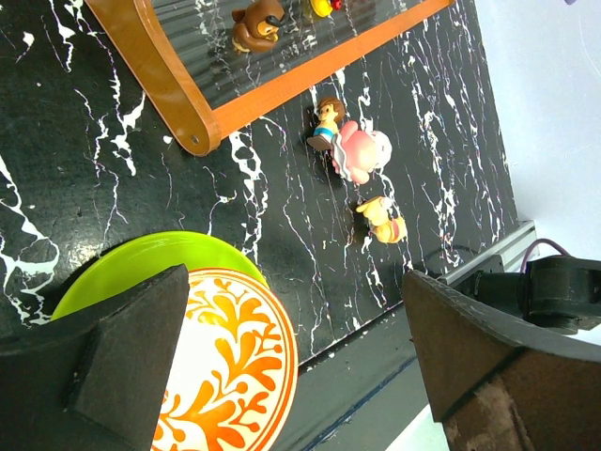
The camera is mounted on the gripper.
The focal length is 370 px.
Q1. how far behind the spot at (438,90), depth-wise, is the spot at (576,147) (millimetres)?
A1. 121

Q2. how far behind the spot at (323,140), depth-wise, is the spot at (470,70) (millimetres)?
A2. 274

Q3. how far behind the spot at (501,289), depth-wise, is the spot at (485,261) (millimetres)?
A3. 90

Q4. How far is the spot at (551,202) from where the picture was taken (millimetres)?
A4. 689

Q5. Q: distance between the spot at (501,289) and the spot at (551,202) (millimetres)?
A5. 337

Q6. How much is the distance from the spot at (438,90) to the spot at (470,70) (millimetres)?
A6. 137

